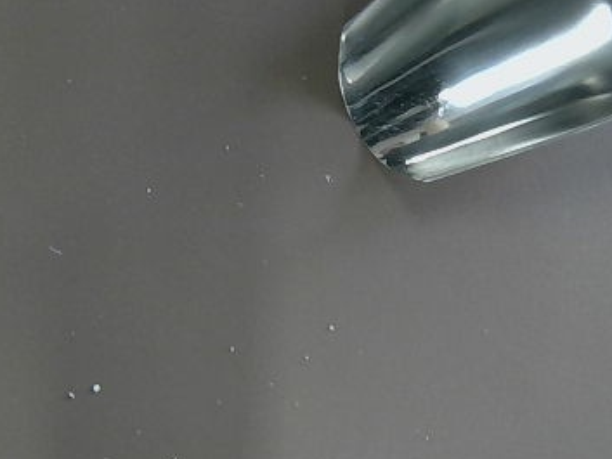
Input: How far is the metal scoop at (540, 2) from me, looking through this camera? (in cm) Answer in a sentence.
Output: Its depth is about 30.9 cm.
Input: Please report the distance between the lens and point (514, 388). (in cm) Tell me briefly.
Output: Around 33.4 cm.
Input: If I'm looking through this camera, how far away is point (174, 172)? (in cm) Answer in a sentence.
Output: I'd estimate 34.5 cm.
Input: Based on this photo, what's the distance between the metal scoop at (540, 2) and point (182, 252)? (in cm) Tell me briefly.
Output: Best guess: 17.8 cm.
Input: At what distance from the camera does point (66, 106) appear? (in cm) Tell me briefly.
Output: Approximately 34.9 cm.
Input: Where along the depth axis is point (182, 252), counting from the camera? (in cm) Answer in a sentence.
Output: Its depth is about 34.5 cm.
